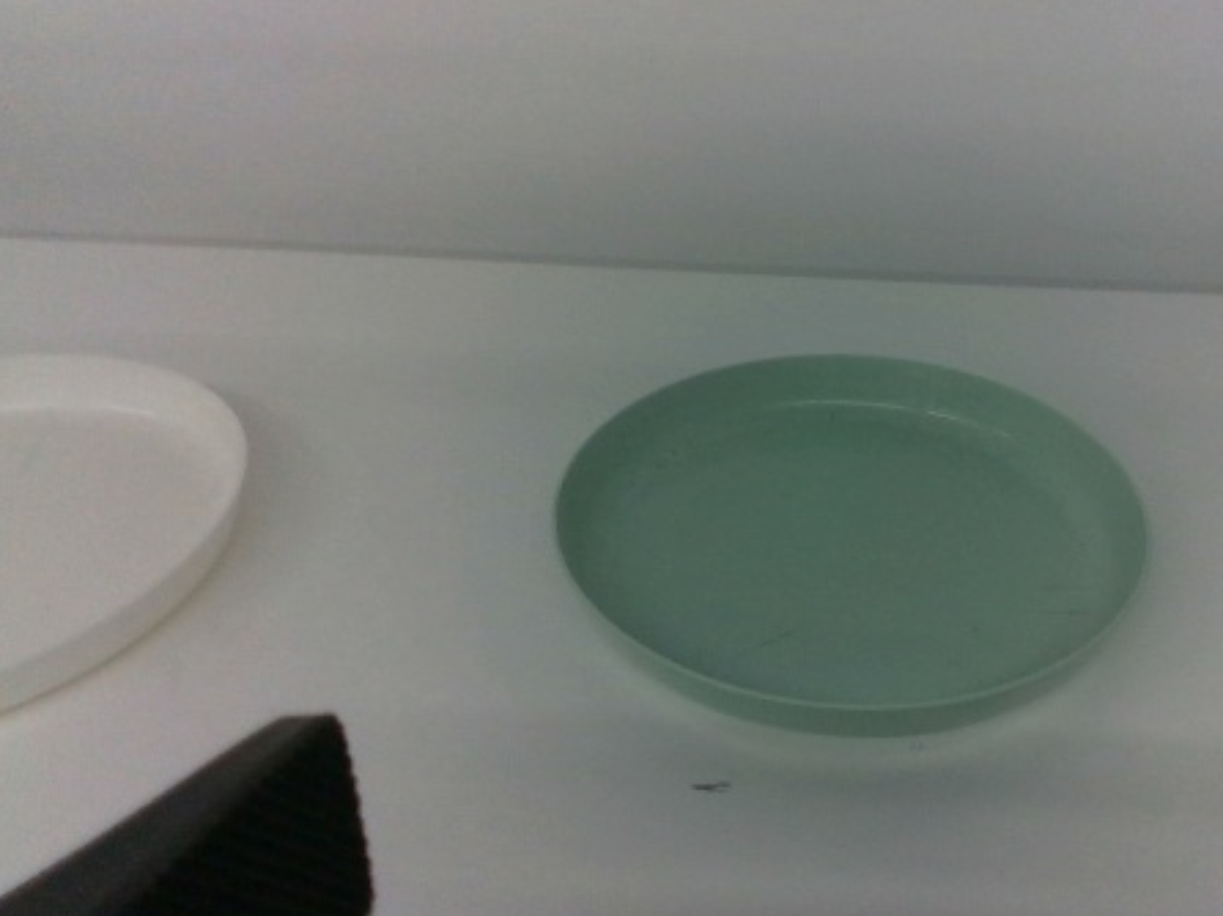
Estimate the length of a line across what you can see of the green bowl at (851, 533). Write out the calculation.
True size ≈ 19.0 cm
Edge pixels: (560, 545), (1144, 545)
Size in pixels = 1144 − 560 = 584 px
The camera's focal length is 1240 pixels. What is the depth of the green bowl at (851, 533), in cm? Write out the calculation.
Distance from the camera = focal length × true size ÷ size in pixels = 1240 × 19.0 ÷ 584 = 40.3 cm
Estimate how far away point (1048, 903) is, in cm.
30.2
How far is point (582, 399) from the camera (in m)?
0.483
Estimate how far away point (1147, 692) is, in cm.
36.2
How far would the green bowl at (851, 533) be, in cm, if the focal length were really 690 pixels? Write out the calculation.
Distance from the camera = focal length × true size ÷ size in pixels = 690 × 19.0 ÷ 584 = 22.4 cm
